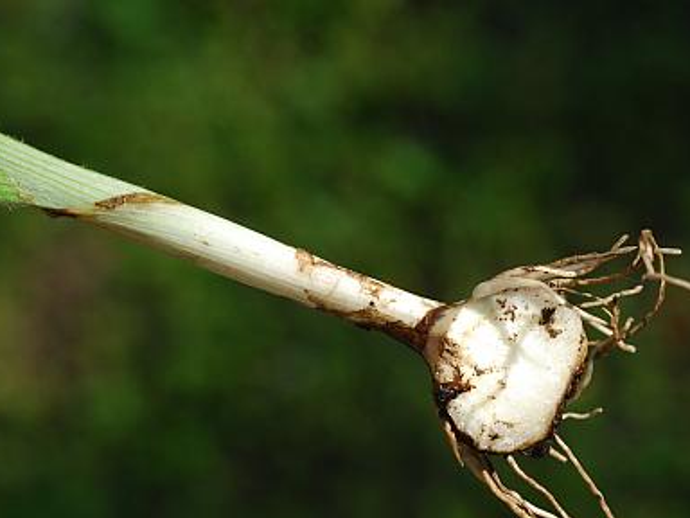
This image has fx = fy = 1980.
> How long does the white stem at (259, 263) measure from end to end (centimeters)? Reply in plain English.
I make the white stem at (259, 263) about 3.3 centimetres.
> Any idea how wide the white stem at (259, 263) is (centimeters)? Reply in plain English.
Probably around 0.4 centimetres.
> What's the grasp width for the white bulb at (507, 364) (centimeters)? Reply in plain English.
About 1.3 centimetres, judging by the image.
